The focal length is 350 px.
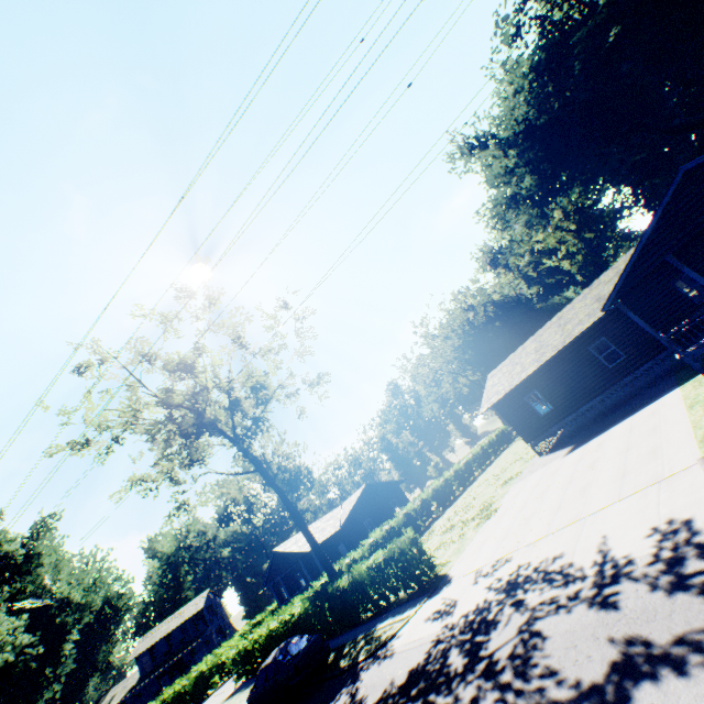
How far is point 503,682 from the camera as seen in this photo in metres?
6.32

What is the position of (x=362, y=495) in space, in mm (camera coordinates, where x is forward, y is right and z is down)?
(40125, 1191, 16363)

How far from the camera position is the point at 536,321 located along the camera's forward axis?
4650 centimetres

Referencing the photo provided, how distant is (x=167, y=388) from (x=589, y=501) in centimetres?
2182

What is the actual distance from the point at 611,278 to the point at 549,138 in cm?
2524

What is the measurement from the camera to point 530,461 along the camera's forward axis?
24.7 meters

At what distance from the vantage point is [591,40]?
2984 cm

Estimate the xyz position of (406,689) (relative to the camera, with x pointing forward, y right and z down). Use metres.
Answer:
(8.47, 1.31, 8.11)

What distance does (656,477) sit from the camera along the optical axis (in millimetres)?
9352

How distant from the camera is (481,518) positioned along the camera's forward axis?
1936cm

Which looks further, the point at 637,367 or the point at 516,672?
the point at 637,367

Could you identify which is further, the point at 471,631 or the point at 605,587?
the point at 471,631

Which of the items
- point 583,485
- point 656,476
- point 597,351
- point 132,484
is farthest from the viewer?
point 597,351

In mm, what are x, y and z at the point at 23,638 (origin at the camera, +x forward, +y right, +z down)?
(25516, -23801, 20771)

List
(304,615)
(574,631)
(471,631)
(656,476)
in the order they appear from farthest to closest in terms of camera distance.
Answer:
(304,615)
(656,476)
(471,631)
(574,631)

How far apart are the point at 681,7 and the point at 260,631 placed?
174 ft

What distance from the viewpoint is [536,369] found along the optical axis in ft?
72.3

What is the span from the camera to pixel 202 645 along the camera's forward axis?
48406mm

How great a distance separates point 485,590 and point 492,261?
67073 mm

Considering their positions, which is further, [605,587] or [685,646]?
[605,587]

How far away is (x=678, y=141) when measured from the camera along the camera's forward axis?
3972 cm

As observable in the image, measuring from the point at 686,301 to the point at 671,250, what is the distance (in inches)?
218

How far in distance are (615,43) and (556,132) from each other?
9470 millimetres
